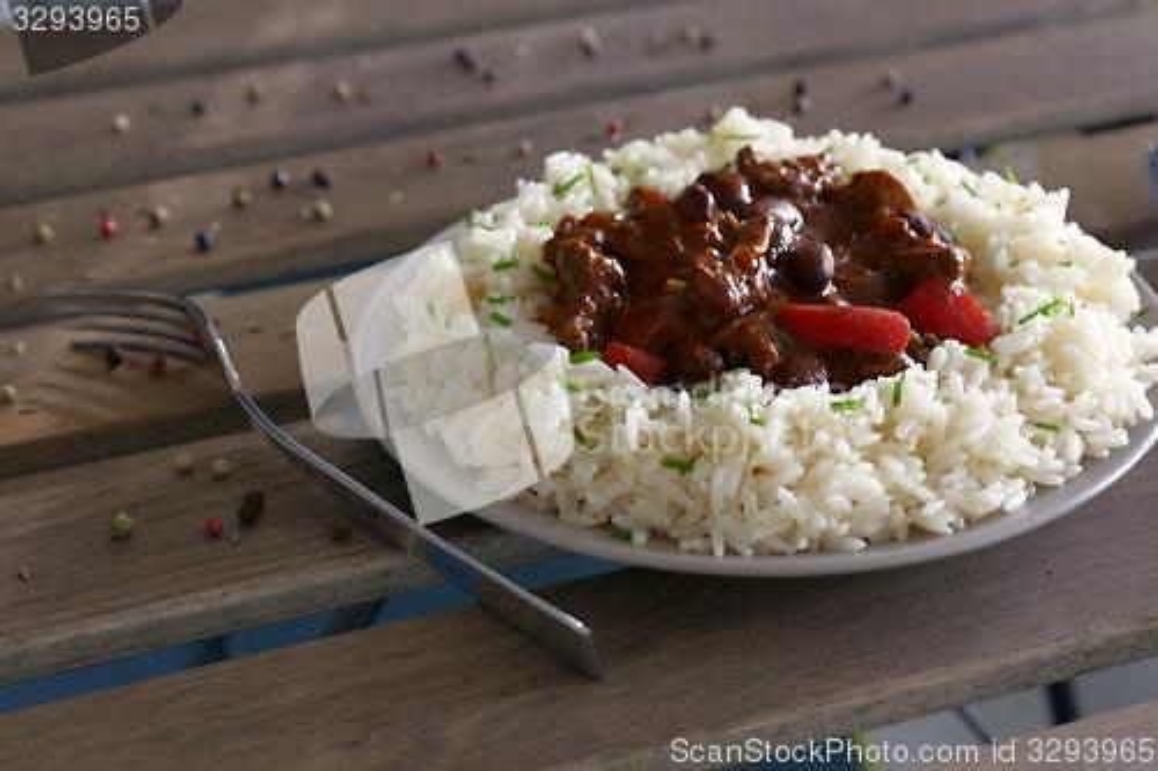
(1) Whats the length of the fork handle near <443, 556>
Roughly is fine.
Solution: The real-world length of the fork handle near <443, 556> comes to approximately 12 cm.
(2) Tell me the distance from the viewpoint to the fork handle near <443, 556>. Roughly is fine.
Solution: From the lens, the fork handle near <443, 556> is about 65 cm away.
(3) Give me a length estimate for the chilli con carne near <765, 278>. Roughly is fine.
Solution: The overall length of the chilli con carne near <765, 278> works out to 11 cm.
